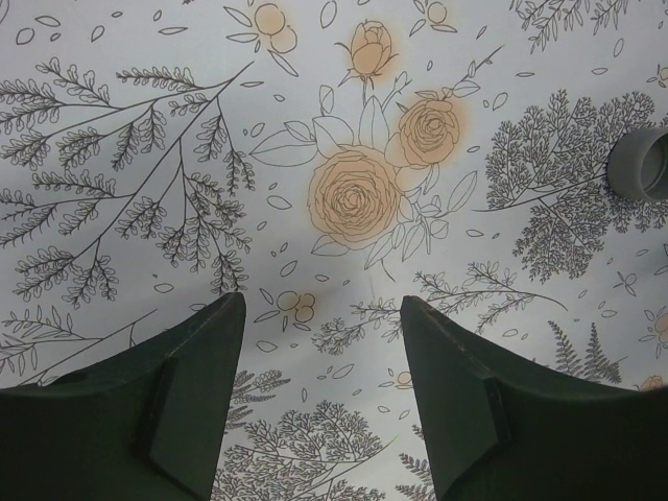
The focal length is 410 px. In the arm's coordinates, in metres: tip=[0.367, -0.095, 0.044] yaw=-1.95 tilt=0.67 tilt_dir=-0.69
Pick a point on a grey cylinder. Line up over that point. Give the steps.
Grey cylinder: at (639, 165)
Going straight down, the gripper lands at: (308, 281)
Gap right in the picture: about 0.143 m
Gap up in the picture: about 0.048 m
Picture right, in the arm's axes = (cos(yaw), sin(yaw)) = (cos(-1.95), sin(-1.95)) = (-0.370, -0.929)
Picture up, in the arm's axes = (-sin(yaw), cos(yaw)) = (0.929, -0.370)
Move = gap right * picture right + gap up * picture up = 0.143 * (-0.370, -0.929) + 0.048 * (0.929, -0.370) = (-0.008, -0.151) m
Goal = tip + move = (0.367, -0.095) + (-0.008, -0.151) = (0.359, -0.246) m
Distance to move = sqrt((-0.008)^2 + (-0.151)^2) = 0.151 m
Lined up before moving (within 0.02 m)? 0.151 >= 0.02, so no
